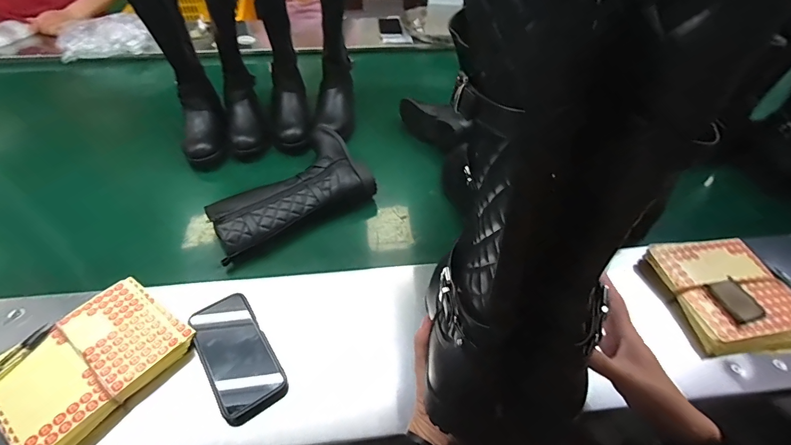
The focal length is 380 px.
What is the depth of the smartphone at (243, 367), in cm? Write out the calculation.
Edge pixels: (208, 306), (261, 411)
Real size across the view ≈ 15.4 cm
Size in the image = √((261 − 208)² + (411 − 306)²) = 118 px
Depth = focal length × real size / size in the image = 380 × 15.4 / 118 = 49.6 cm
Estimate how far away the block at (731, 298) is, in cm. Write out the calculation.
Edge pixels: (717, 281), (755, 321)
Real size across the view ≈ 7.9 cm
Size in the image = √((755 − 717)² + (321 − 281)²) = 55 px
Depth = focal length × real size / size in the image = 380 × 7.9 / 55 = 54.6 cm
